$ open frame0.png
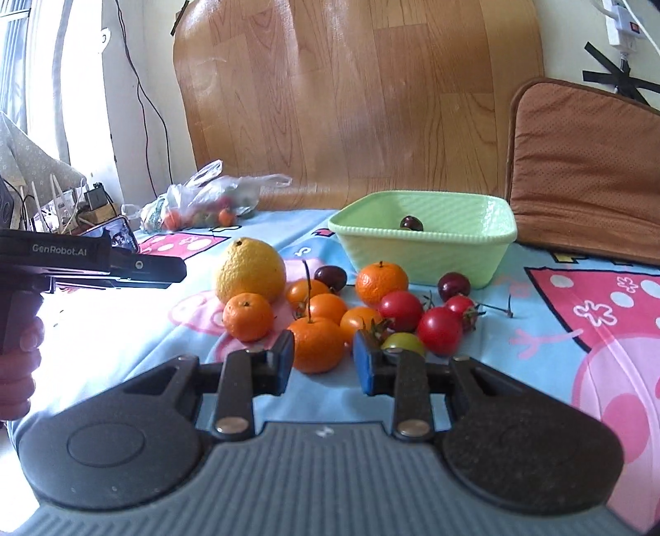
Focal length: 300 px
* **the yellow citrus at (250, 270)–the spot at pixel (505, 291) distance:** 22 cm
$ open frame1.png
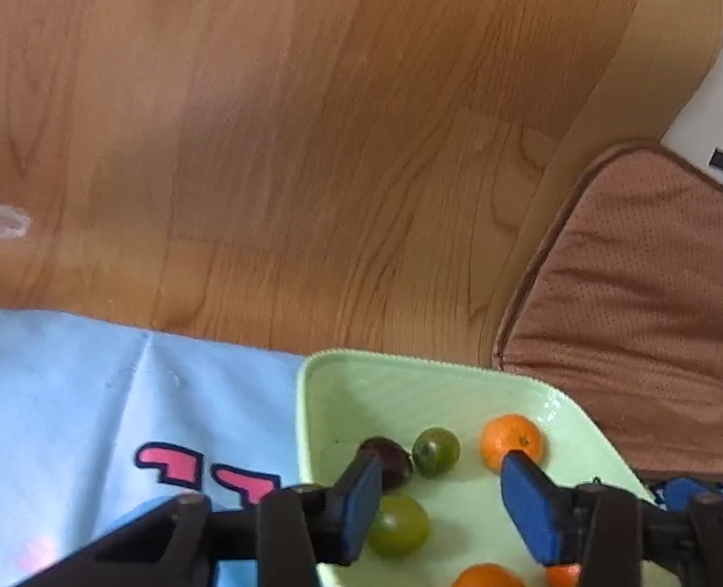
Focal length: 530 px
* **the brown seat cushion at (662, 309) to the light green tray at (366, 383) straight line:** 32 cm
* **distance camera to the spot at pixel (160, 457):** 24 cm
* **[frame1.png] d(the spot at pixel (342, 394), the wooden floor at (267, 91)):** 20 cm
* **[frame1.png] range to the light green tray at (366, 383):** 29 cm
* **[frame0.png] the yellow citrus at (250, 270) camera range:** 24 cm
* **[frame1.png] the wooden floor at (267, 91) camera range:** 33 cm
